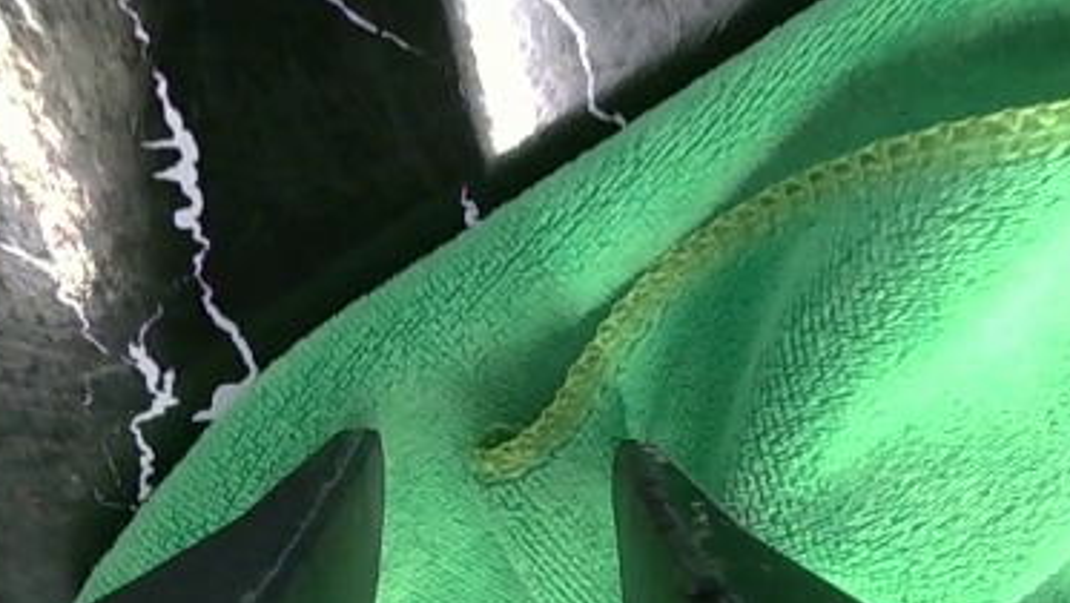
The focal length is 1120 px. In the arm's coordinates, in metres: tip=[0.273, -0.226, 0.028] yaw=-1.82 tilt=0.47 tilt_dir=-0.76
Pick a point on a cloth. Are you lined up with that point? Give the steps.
Cloth: at (1008, 288)
Spot straight below the gripper: (497, 474)
Offset right in the image: about 0.061 m
Offset up in the image: about 0.028 m
Image right, in the arm's axes = (cos(yaw), sin(yaw)) = (cos(-1.82), sin(-1.82)) = (-0.247, -0.969)
Image up, in the arm's axes = (-sin(yaw), cos(yaw)) = (0.969, -0.247)
Move = offset right * image right + offset up * image up = 0.061 * (-0.247, -0.969) + 0.028 * (0.969, -0.247) = (0.012, -0.066) m
New position = tip + move = (0.273, -0.226) + (0.012, -0.066) = (0.285, -0.292) m
Distance to move = sqrt(0.012^2 + (-0.066)^2) = 0.067 m
Lined up (within 0.02 m)? 0.067 >= 0.02, so no
